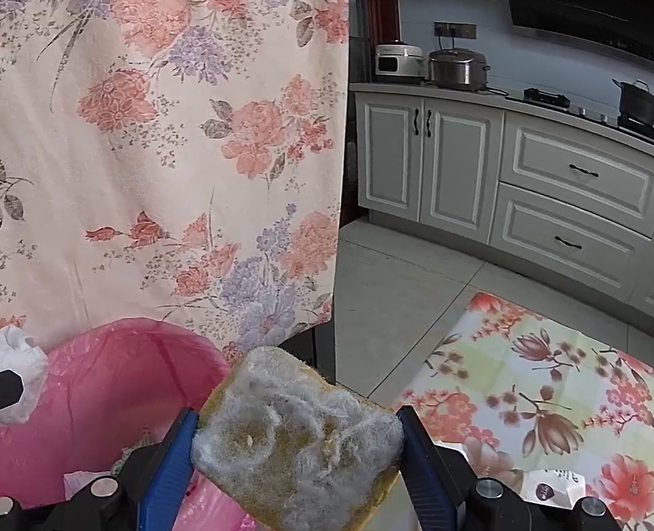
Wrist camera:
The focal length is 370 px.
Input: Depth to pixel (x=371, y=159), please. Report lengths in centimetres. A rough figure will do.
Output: 191 centimetres
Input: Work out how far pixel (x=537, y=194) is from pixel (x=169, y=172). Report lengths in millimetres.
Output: 1509 millimetres
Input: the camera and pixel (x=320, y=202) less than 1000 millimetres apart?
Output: yes
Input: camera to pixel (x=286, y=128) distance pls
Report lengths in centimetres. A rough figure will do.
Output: 53 centimetres
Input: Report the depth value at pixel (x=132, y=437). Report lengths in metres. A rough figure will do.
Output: 0.35 metres
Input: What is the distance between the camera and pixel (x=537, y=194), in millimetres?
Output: 1421 millimetres
